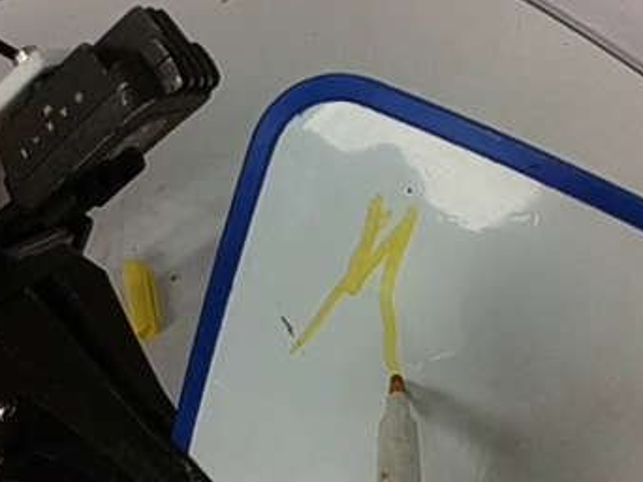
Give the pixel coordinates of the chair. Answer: There isn't a chair in this view.
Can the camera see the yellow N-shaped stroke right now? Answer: yep
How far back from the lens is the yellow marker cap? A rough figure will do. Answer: 318 millimetres
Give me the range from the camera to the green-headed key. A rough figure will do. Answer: No green-headed key in view, so I can't say.
